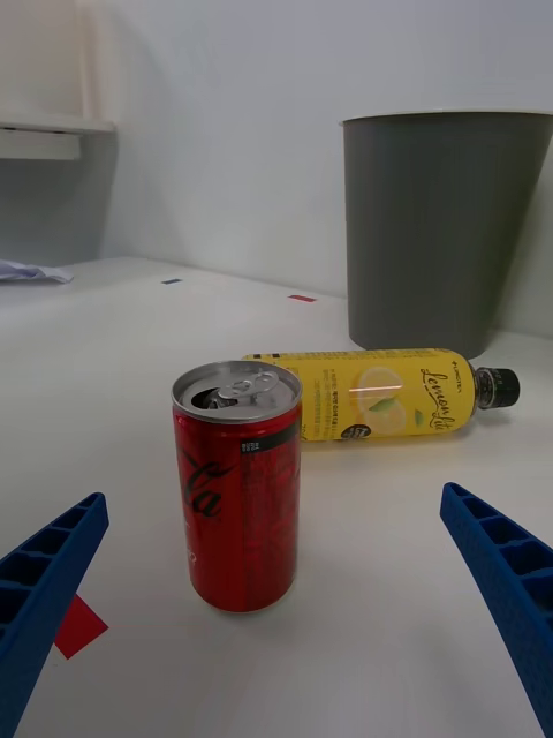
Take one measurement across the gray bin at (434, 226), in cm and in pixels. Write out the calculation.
Real size ≈ 16.5 cm
Opposite edges: (347, 234), (517, 234)
Apparent size = 517 - 347 = 170 px
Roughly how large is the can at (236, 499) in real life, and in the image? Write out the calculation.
Real size ≈ 11.0 cm
Opposite edges: (236, 361), (236, 611)
Apparent size = 611 - 361 = 250 px
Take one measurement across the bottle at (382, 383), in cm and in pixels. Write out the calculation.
Real size ≈ 6.0 cm
Opposite edges: (381, 351), (384, 436)
Apparent size = sqrt((384 - 381)^2 + (436 - 351)^2) = 85 px
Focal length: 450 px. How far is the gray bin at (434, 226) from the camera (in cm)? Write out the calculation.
Distance = focal length * real size / apparent size = 450 * 16.5 / 170 = 43.7 cm
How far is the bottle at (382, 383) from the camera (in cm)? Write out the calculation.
Distance = focal length * real size / apparent size = 450 * 6.0 / 85 = 31.8 cm
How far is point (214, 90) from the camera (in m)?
0.735
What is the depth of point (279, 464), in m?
0.173
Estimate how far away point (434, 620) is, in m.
0.203
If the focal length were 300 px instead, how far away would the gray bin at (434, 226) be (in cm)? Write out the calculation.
Distance = focal length * real size / apparent size = 300 * 16.5 / 170 = 29.1 cm
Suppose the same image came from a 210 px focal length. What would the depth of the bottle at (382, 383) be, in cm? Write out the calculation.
Distance = focal length * real size / apparent size = 210 * 6.0 / 85 = 14.8 cm
